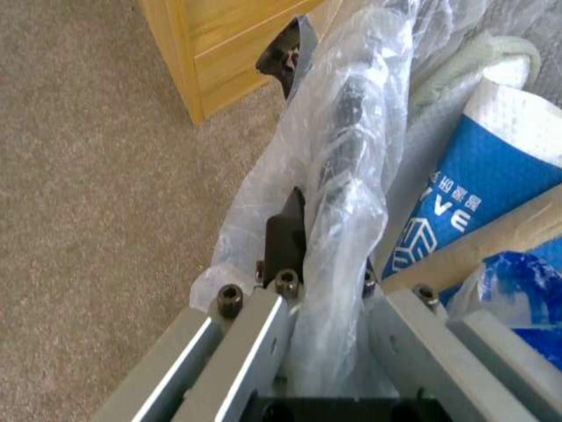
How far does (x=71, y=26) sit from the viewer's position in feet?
1.395

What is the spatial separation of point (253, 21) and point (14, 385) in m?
0.408

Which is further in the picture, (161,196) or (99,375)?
(161,196)

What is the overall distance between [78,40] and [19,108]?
0.354 feet

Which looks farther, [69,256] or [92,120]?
[92,120]

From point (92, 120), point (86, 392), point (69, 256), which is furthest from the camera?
point (92, 120)

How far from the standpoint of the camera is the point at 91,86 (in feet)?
1.317

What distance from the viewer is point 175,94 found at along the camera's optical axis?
0.411 meters

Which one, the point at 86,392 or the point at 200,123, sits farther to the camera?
the point at 200,123

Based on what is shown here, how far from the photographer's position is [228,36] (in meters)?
0.348

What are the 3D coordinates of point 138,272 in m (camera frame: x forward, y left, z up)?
(0.342, 0.168, -0.053)

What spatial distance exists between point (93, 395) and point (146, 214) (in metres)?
0.160

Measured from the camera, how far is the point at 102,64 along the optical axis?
1.352 feet

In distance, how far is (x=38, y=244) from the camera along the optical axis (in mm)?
337

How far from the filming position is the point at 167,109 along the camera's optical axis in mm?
403

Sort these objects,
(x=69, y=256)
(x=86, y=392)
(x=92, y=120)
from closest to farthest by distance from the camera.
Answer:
1. (x=86, y=392)
2. (x=69, y=256)
3. (x=92, y=120)

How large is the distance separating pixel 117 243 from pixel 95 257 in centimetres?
2.7

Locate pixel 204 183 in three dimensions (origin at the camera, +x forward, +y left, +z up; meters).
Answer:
(0.384, 0.100, 0.030)

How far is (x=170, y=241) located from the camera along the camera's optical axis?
0.356 m

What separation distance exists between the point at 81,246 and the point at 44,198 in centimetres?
7.0

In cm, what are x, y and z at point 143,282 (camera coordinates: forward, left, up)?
(33.9, 16.1, -6.1)

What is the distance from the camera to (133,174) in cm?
37.3

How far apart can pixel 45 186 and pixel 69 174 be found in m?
0.029
